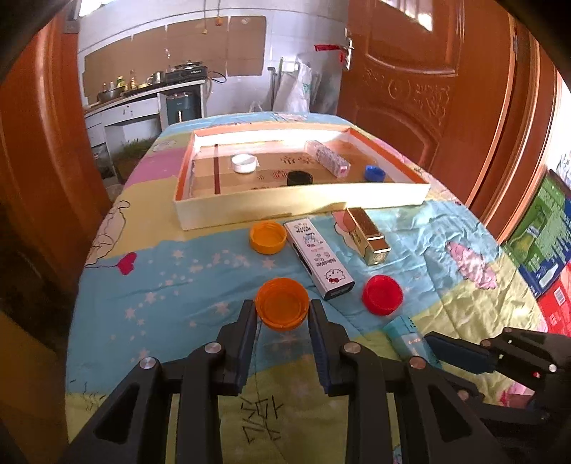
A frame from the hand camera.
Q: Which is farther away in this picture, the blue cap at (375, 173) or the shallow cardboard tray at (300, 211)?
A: blue cap
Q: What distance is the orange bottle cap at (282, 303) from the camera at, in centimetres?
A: 12.1
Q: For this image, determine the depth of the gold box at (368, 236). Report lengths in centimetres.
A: 17.7
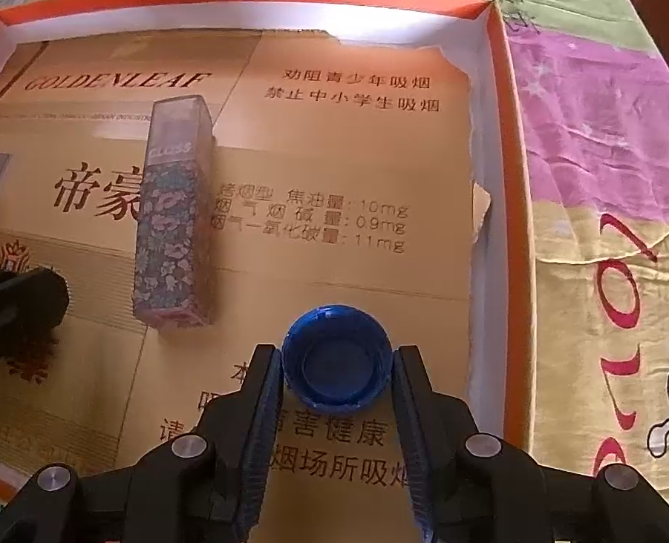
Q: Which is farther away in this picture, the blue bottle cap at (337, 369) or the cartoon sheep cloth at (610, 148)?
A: cartoon sheep cloth
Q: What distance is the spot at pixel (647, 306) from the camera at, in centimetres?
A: 14.4
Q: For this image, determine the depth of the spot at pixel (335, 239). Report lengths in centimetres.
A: 15.2
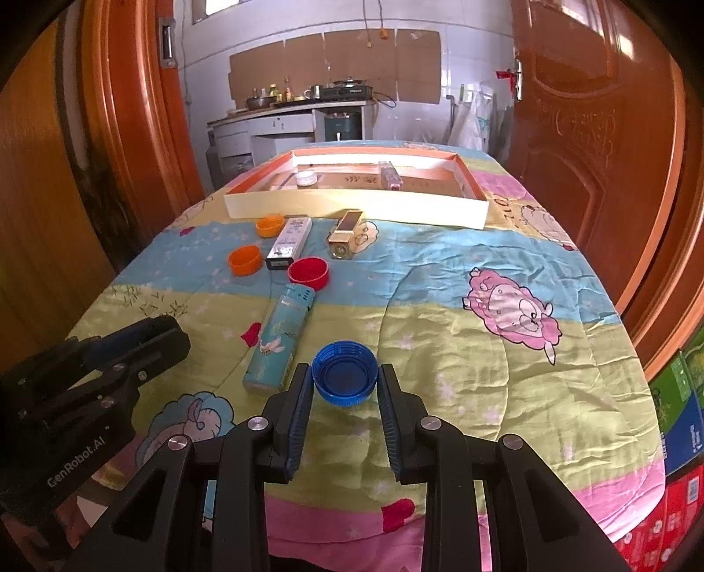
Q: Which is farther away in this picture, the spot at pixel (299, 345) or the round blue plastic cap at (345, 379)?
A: spot at pixel (299, 345)
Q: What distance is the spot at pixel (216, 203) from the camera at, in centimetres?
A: 35.0
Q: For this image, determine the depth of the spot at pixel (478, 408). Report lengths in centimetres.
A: 12.1
